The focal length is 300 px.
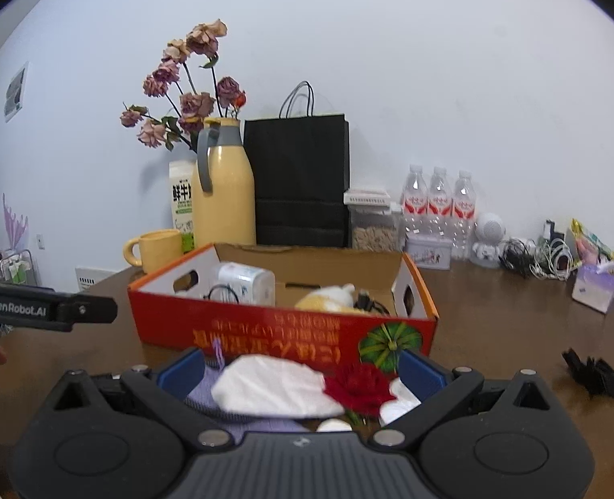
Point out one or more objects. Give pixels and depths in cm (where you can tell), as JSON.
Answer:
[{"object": "red cardboard box", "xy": [278, 331], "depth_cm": 26.6}, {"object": "black paper bag", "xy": [302, 178], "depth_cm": 66.9}, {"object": "yellow-and-white plush toy", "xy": [328, 299], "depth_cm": 30.7}, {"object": "red flower", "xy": [359, 385], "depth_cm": 21.8}, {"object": "white wrapped pack", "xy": [248, 281], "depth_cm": 35.6}, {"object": "tissue pack", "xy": [594, 287]}]

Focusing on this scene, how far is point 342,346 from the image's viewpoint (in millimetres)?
259

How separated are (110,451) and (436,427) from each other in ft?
0.241

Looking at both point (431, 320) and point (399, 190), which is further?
point (399, 190)

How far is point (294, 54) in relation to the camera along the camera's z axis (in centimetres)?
69.6

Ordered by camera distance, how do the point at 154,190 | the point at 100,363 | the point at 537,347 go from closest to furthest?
1. the point at 100,363
2. the point at 537,347
3. the point at 154,190

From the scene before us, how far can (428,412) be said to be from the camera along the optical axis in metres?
0.062

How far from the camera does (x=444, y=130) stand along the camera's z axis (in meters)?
0.660

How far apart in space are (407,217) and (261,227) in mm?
349

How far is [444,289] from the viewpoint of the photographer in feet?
1.635

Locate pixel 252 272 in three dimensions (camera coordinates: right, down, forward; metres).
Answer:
(-0.068, 0.028, 0.367)

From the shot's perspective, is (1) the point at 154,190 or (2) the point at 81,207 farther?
(2) the point at 81,207

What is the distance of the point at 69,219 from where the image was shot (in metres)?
1.047

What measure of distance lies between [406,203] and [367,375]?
0.537 metres

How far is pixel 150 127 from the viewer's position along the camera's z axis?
0.600 m

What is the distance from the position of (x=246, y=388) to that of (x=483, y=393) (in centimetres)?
16.9

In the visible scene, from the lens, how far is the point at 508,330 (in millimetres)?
346

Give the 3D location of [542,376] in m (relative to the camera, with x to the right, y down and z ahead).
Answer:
(0.271, 0.135, 0.238)
